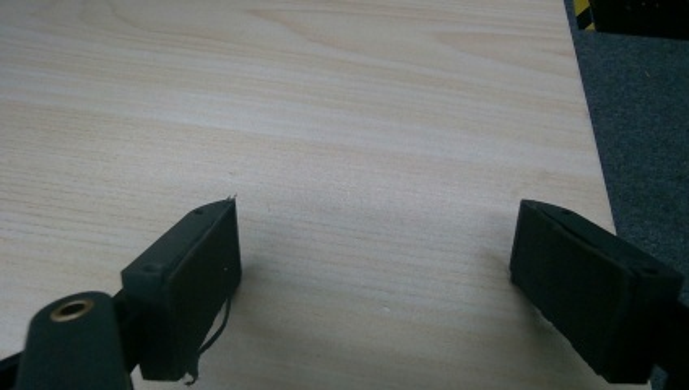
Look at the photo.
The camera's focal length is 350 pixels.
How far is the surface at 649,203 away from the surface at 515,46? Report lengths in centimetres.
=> approximately 92.1 centimetres
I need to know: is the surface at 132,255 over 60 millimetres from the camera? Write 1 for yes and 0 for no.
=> 1
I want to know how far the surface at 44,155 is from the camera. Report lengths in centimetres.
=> approximately 12.7 centimetres
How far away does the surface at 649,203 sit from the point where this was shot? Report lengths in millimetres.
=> approximately 813 millimetres
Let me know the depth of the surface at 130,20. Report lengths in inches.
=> approximately 6.5 inches
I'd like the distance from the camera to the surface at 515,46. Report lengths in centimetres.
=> approximately 15.2 centimetres
